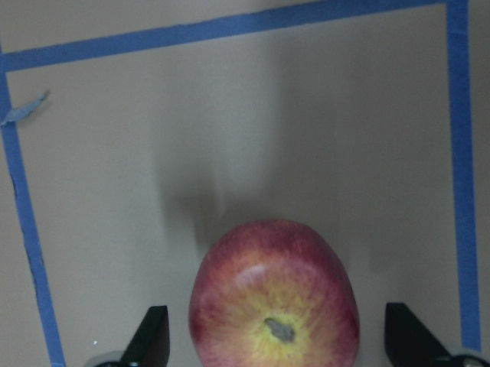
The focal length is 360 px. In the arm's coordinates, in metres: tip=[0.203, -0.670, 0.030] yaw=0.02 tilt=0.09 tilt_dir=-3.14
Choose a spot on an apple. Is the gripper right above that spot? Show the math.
Apple: at (272, 305)
Going straight down, the gripper lands at: (274, 312)
Gap right in the image: about 0.000 m
Gap up in the image: about 0.016 m
Image right, in the arm's axes = (cos(yaw), sin(yaw)) = (cos(0.02), sin(0.02)) = (1.000, 0.020)
Image up, in the arm's axes = (-sin(yaw), cos(yaw)) = (-0.020, 1.000)
Move = gap right * image right + gap up * image up = 0.000 * (1.000, 0.020) + 0.016 * (-0.020, 1.000) = (0.000, 0.016) m
Goal = tip + move = (0.203, -0.670) + (0.000, 0.016) = (0.203, -0.654) m
Distance to move = sqrt(0.000^2 + 0.016^2) = 0.016 m
Lined up (within 0.02 m)? 0.016 < 0.02, so yes
